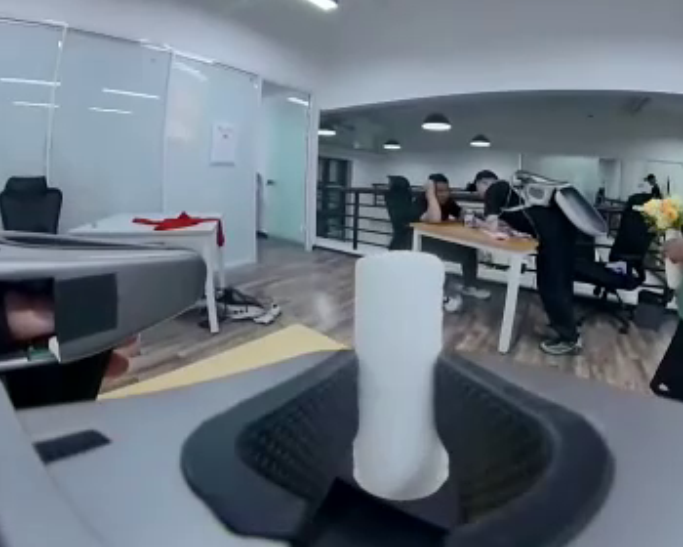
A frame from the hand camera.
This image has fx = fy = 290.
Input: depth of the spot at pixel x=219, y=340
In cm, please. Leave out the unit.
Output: 209.0
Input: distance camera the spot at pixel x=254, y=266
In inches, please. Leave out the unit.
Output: 144.6
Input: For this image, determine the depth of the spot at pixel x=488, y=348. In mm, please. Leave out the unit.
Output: 1881
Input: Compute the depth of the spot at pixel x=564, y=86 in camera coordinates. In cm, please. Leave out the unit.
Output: 196.6
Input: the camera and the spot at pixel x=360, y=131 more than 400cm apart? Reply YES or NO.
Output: YES
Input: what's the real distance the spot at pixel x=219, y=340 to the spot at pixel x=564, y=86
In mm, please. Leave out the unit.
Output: 3732
